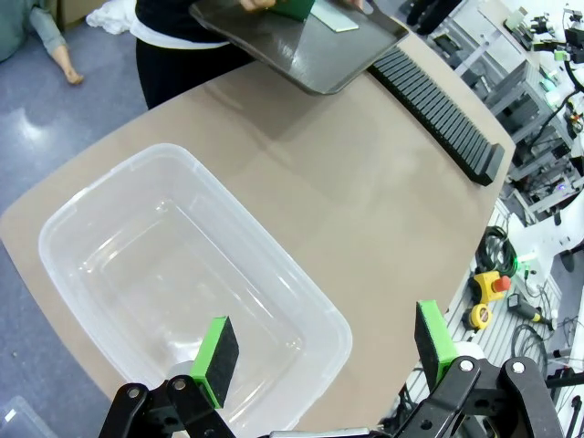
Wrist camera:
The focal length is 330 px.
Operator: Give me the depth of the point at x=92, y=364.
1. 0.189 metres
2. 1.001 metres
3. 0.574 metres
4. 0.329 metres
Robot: 4. 0.329 metres
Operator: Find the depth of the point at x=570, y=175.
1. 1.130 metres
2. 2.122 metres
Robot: 2. 2.122 metres
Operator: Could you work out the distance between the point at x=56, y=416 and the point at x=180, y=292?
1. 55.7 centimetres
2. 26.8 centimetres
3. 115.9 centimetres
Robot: 3. 115.9 centimetres
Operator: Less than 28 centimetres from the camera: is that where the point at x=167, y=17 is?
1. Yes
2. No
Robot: 2. No
